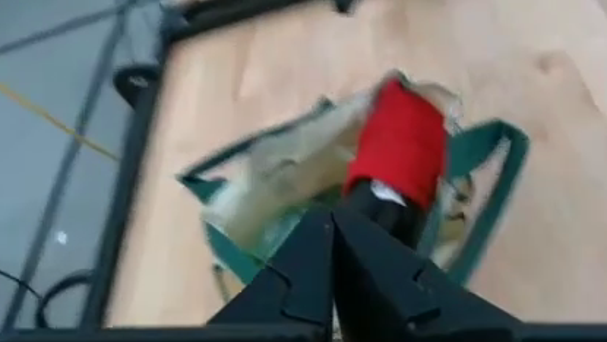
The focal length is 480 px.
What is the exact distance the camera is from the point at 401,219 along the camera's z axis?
292 millimetres

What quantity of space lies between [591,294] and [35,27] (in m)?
3.551

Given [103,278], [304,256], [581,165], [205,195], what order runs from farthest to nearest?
[103,278] → [581,165] → [205,195] → [304,256]

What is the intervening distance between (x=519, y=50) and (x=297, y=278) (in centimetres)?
50.4

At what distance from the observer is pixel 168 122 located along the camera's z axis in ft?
2.058

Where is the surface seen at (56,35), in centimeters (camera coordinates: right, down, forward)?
(-158.5, -86.5, 289.7)

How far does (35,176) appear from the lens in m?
2.123

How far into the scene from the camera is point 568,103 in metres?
0.446

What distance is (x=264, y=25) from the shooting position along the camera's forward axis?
67.8cm

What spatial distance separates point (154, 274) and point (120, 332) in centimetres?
48.9

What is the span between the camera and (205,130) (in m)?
0.592

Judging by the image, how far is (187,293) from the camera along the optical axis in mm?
468

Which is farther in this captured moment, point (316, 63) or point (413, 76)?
point (316, 63)

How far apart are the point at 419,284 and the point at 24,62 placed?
131.68 inches

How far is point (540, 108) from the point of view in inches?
17.79

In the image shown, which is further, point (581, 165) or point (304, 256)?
point (581, 165)

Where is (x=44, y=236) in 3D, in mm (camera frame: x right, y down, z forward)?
(-1046, 262, 1875)

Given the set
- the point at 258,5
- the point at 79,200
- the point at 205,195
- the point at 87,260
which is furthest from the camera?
the point at 79,200

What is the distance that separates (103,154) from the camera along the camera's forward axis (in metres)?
2.041

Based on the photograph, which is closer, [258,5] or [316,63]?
[316,63]

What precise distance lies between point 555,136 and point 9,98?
2948 millimetres

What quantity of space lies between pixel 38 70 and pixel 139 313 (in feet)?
8.970

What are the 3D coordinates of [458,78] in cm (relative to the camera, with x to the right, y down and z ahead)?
(16.4, -9.9, 50.7)
